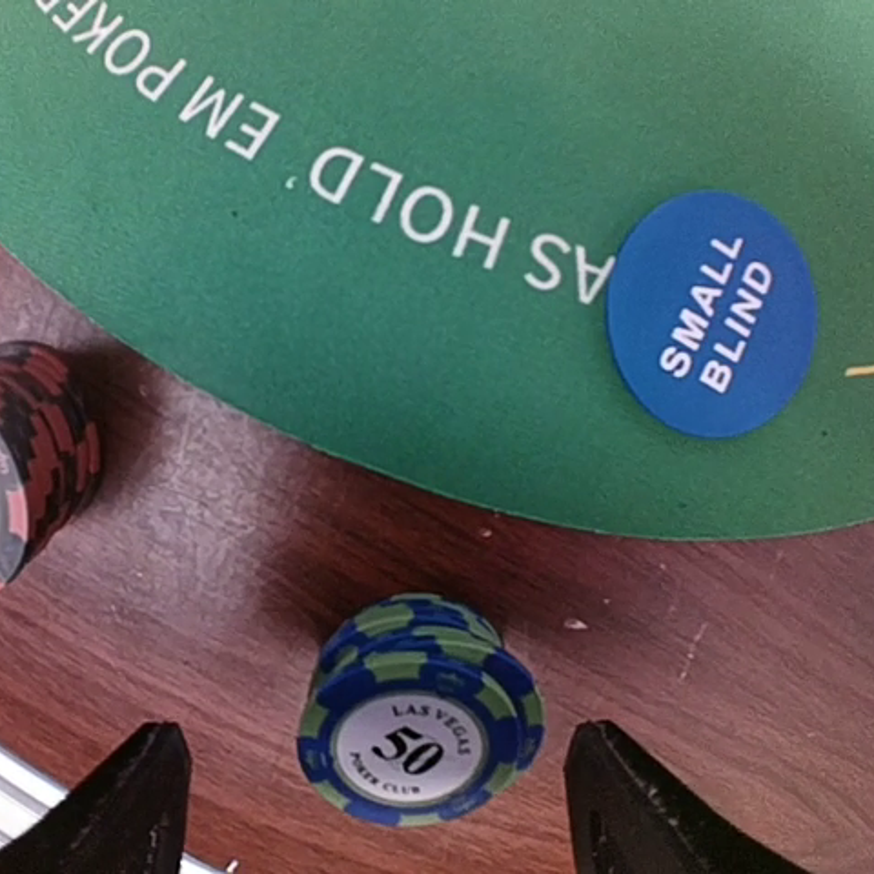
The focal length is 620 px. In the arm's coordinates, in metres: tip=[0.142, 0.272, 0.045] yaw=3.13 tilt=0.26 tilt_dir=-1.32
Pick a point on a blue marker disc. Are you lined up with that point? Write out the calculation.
Blue marker disc: at (712, 292)
Where the gripper would land: (379, 745)
Error right in the image ≈ 0.064 m
Error up in the image ≈ 0.078 m
Image right, in the arm's axes = (cos(yaw), sin(yaw)) = (cos(3.13), sin(3.13)) = (-1.000, 0.012)
Image up, in the arm's axes = (-sin(yaw), cos(yaw)) = (-0.012, -1.000)
Move = error right × image right + error up × image up = 0.064 × (-1.000, 0.012) + 0.078 × (-0.012, -1.000) = (-0.065, -0.077) m
Goal = tip + move = (0.142, 0.272) + (-0.065, -0.077) = (0.077, 0.195) m
Length of the move = √((-0.065)² + (-0.077)²) = 0.101 m
Lined up (within 0.02 m)? 0.101 ≥ 0.02, so no
